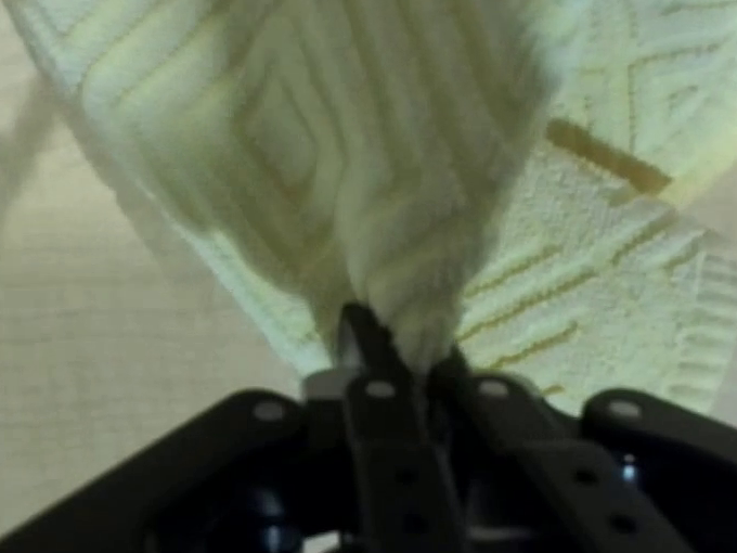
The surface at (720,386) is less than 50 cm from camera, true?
Yes.
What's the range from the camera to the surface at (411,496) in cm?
Roughly 9.6 cm from the viewpoint.
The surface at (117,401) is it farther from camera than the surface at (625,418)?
Yes.
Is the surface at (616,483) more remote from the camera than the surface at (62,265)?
No.
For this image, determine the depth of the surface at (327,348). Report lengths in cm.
Roughly 17.1 cm.
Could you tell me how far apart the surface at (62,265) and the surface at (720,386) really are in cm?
My estimate is 21.4 cm.
